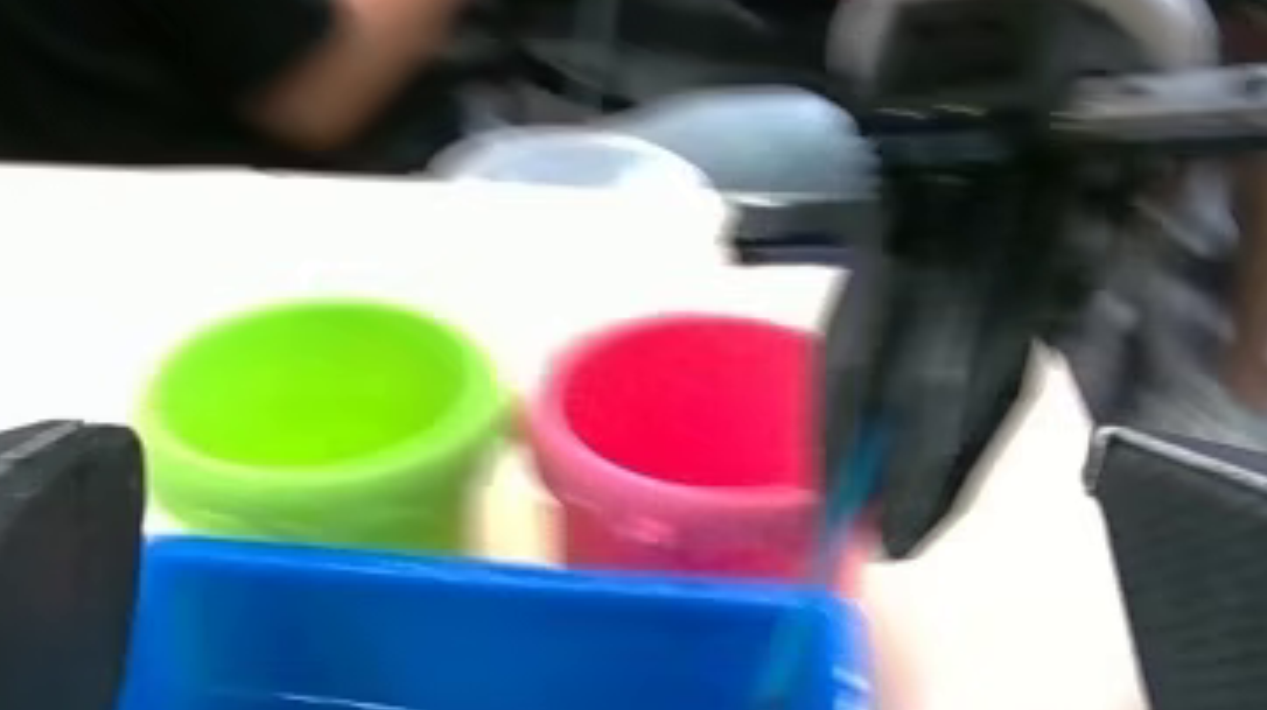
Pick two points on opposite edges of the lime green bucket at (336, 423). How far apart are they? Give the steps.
True span ≈ 10.0 cm
Endpoints: (145, 404), (497, 439)
Span in pixels = √((497 - 145)² + (439 - 404)²) = 354 px
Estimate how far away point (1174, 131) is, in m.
0.238
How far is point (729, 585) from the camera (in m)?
0.337
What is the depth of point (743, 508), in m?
0.353
